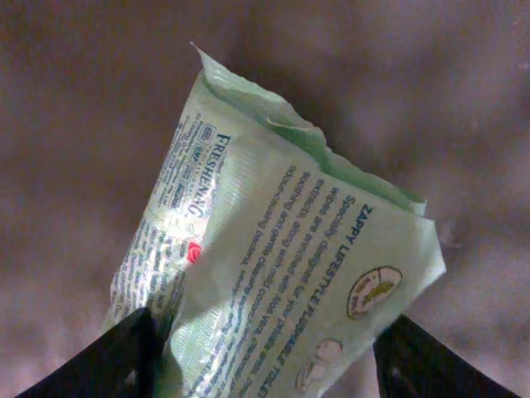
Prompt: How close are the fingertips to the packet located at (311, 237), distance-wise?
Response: 1.5 in

